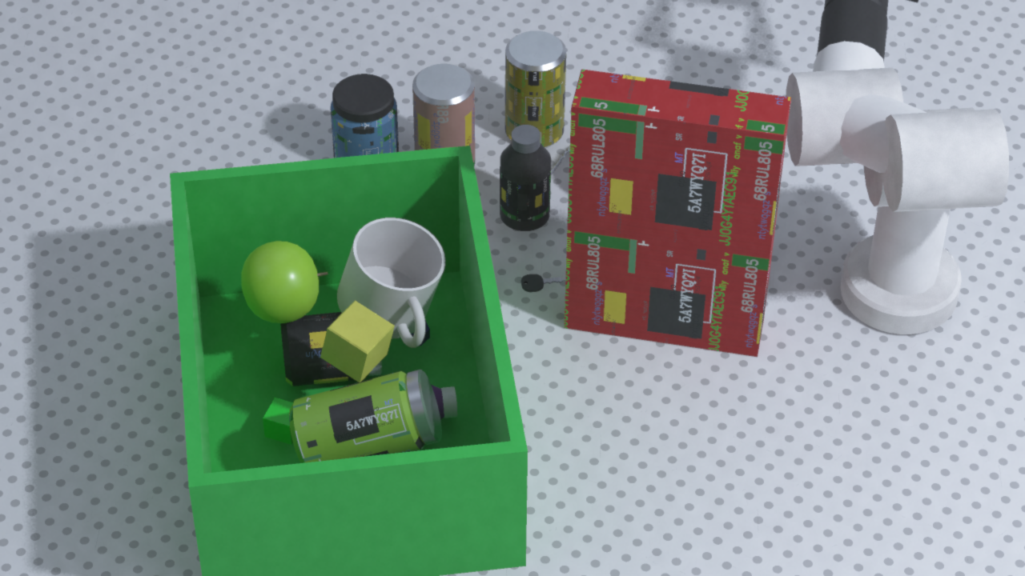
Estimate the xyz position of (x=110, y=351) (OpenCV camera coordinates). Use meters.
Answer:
(-0.409, 0.065, 2.407)

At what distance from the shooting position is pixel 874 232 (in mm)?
2404

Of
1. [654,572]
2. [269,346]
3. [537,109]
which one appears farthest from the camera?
[537,109]

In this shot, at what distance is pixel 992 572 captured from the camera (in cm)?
222.2

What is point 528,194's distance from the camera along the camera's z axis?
2.489 m

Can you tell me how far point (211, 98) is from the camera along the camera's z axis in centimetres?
267.0

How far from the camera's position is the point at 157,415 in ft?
7.705

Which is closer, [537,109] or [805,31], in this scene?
[537,109]

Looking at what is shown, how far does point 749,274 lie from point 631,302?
0.132 meters

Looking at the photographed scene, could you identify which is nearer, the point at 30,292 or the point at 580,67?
the point at 30,292

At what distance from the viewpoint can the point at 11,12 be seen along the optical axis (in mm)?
2772

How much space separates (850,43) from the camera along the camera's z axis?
2.355 meters

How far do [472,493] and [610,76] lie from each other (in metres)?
0.419

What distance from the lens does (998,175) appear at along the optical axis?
2.205 meters

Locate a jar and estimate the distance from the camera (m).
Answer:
[363,117], 2.515 m

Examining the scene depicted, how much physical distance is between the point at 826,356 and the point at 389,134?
20.78 inches

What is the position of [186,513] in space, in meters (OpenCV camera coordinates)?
(-0.312, 0.216, 2.265)

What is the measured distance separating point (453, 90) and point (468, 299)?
240 millimetres
